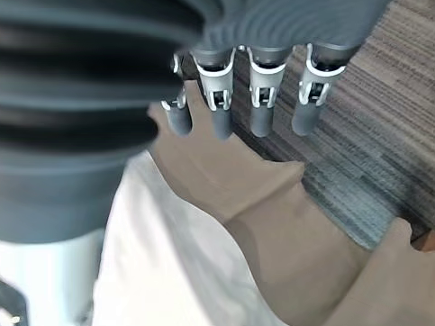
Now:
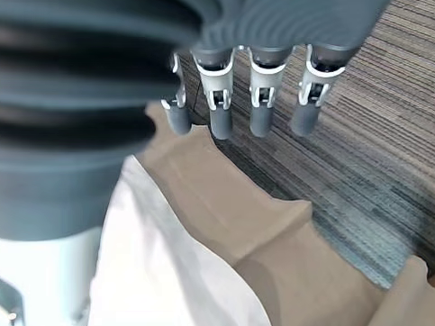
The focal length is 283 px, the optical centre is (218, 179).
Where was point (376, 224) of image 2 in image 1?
[363, 191]
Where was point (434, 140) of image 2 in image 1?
[430, 107]
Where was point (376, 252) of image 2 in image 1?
[360, 219]
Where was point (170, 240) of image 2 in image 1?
[159, 196]
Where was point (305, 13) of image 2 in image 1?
on the gripper
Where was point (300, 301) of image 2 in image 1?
[288, 260]
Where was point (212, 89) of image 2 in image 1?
on the gripper
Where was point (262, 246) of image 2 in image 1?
[252, 206]
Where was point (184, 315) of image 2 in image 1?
[173, 268]
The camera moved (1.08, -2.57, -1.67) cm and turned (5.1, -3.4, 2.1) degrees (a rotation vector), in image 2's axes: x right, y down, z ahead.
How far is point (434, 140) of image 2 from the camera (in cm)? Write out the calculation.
Same point in image 1: (430, 107)
Lens distortion: small
Corrected for the turn = (430, 107) rotated by (-5.1, 3.4, -2.1) degrees = (450, 122)
Parallax in y = 122 - 140 = -18 px
Pixels from centre = 122 - 179 = -57 px
Depth = (focal length * move down - pixels from centre * move ahead) / parallax = (283 * (-2.57) - (-57) * (-1.67)) / (-18) = (-727.31 - 95.19) / (-18) = -822.5 / (-18) = 45.7 cm
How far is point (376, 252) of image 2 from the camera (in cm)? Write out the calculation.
Same point in image 1: (360, 219)
Lens distortion: small
Corrected for the turn = (360, 219) rotated by (-5.1, 3.4, -2.1) degrees = (386, 241)
Parallax in y = 241 - 252 = -11 px
Pixels from centre = 241 - 179 = 62 px
Depth = (focal length * move down - pixels from centre * move ahead) / parallax = (283 * (-2.57) - 62 * (-1.67)) / (-11) = (-727.31 - (-103.54)) / (-11) = -623.77 / (-11) = 56.7 cm
